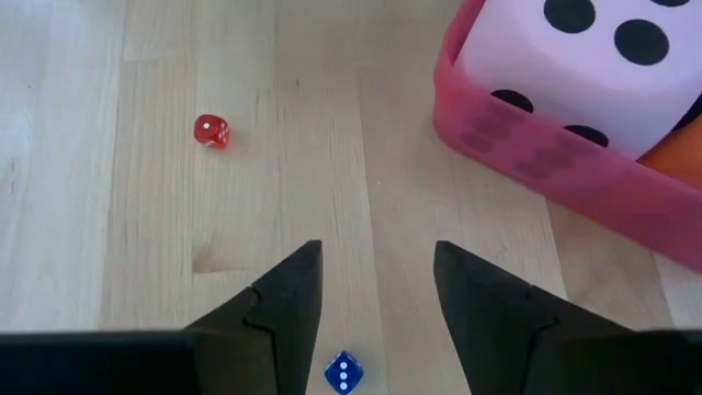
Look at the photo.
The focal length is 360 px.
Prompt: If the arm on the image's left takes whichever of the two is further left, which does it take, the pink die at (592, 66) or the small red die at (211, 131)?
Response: The small red die

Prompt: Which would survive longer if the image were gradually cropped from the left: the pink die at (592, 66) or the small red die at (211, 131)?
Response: The pink die

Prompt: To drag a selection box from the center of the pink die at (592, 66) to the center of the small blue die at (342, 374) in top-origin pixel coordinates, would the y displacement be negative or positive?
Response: Positive

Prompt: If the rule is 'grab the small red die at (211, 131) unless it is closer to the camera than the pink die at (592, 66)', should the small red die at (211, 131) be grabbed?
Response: Yes

